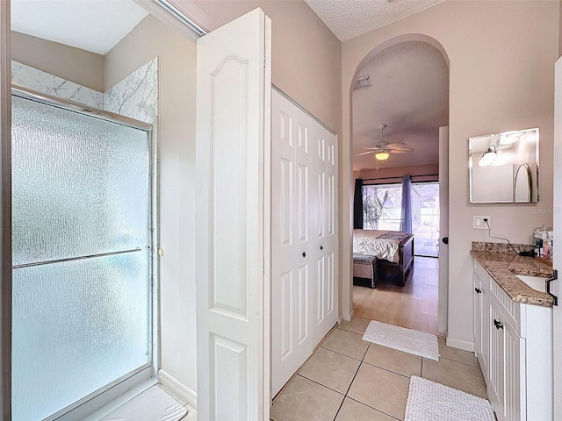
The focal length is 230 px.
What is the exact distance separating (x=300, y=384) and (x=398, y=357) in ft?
2.90

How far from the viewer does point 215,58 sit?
1105mm

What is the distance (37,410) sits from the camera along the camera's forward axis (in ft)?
4.49

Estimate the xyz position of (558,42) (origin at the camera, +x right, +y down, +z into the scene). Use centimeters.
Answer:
(208, -126, 176)

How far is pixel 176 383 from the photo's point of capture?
5.44ft

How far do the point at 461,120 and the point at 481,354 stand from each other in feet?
6.21

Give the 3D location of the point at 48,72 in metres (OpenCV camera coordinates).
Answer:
(-2.06, -1.23, 2.08)

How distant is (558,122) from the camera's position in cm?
91

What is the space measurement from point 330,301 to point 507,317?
1.42 meters

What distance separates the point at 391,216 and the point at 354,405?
6.88m

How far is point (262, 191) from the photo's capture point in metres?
1.00

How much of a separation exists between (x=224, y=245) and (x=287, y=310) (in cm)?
90

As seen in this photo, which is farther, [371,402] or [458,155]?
[458,155]

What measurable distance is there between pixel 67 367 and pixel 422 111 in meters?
5.25

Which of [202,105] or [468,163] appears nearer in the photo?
[202,105]

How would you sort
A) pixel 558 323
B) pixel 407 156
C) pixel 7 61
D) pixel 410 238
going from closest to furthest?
pixel 7 61
pixel 558 323
pixel 410 238
pixel 407 156

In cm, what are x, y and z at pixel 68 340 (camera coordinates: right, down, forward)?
(-136, 84, 150)

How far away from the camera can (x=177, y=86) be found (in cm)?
160

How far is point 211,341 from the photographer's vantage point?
114cm

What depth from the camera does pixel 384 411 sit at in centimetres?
144

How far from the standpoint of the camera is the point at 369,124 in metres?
4.58

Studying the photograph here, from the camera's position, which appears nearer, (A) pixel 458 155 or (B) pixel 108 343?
(B) pixel 108 343

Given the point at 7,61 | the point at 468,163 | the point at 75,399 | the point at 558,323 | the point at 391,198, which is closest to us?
the point at 7,61
